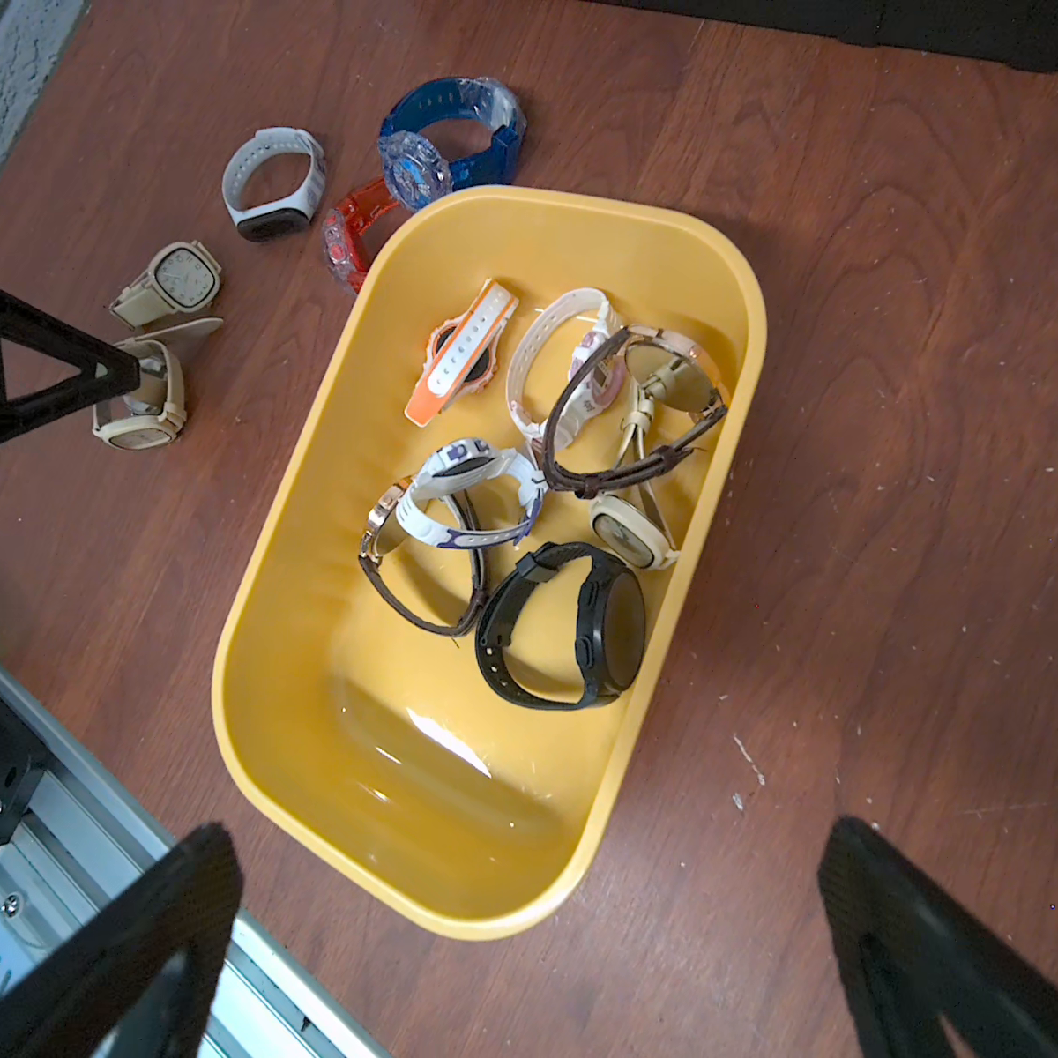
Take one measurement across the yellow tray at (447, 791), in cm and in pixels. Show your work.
True size: about 24.4 cm
Edges: (359, 884), (604, 200)
Size in pixels = sqrt((604 - 359)^2 + (884 - 200)^2) = 727 px
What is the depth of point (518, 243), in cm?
26.3
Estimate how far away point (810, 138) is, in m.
0.273
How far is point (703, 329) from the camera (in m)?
0.249
